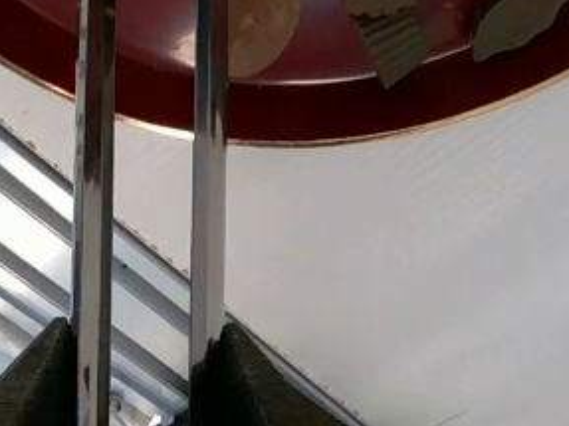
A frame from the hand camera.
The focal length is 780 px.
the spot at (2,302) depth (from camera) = 325 mm
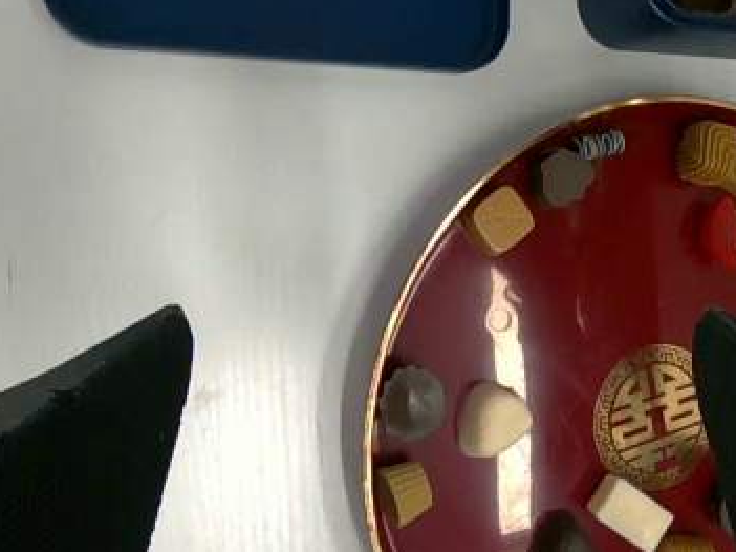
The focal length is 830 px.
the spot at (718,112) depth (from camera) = 363 mm
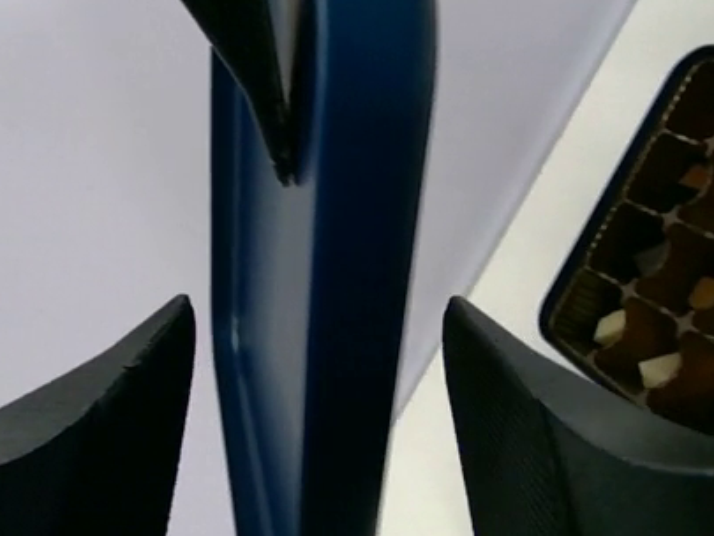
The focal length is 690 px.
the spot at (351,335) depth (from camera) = 88 mm
